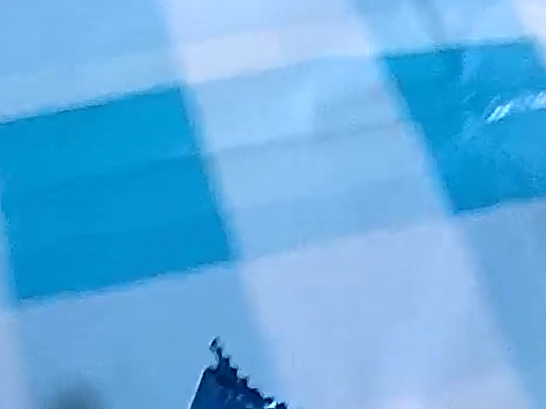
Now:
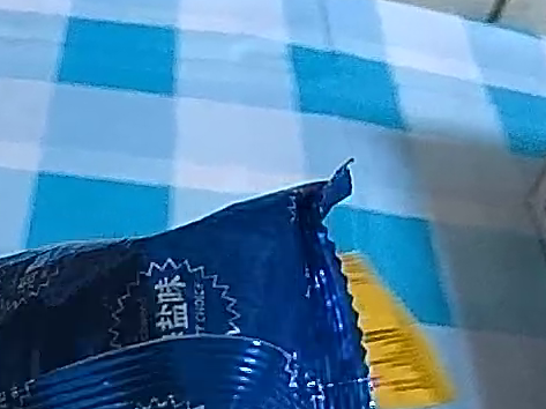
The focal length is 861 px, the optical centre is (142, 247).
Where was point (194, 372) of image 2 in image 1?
moved
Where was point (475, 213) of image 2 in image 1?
out of view
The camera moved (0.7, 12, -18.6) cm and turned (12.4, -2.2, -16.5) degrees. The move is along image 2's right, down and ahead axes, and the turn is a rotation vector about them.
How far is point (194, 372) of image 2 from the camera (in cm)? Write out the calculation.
Same point in image 1: it moved, so can't triangulate
Depth ≈ 11.5 cm
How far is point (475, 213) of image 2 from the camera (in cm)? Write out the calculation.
Same point in image 1: out of view, so can't triangulate
Depth ≈ 35.8 cm
